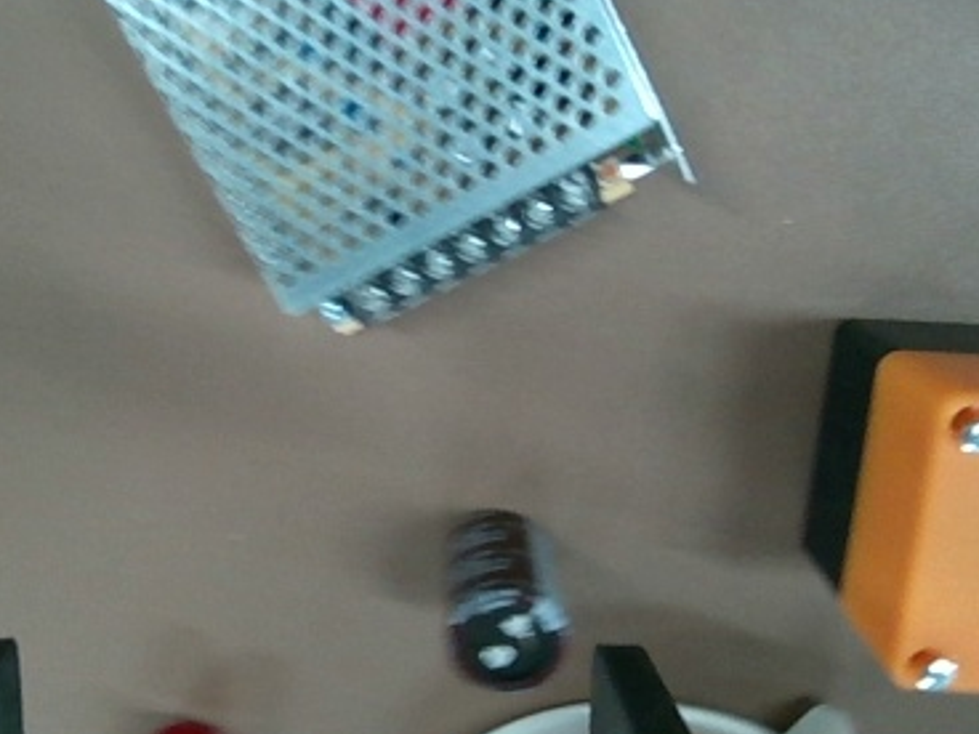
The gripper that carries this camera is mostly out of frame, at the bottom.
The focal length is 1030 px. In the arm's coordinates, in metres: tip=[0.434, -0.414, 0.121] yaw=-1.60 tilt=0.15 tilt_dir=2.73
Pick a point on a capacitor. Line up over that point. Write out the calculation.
Capacitor: pixel (504, 599)
Going straight down, the gripper lands at: (359, 432)
Gap right in the picture ≈ 0.038 m
Gap up in the picture ≈ -0.028 m
Picture right, in the arm's axes = (cos(yaw), sin(yaw)) = (cos(-1.60), sin(-1.60)) = (-0.029, -1.000)
Picture up, in the arm's axes = (-sin(yaw), cos(yaw)) = (1.000, -0.029)
Move = gap right * picture right + gap up * picture up = 0.038 * (-0.029, -1.000) + (-0.028) * (1.000, -0.029) = (-0.029, -0.037) m
New position = tip + move = (0.434, -0.414) + (-0.029, -0.037) = (0.405, -0.451) m
Distance to move = sqrt((-0.029)^2 + (-0.037)^2) = 0.047 m
Already lined up (within 0.02 m)? 0.047 >= 0.02, so no
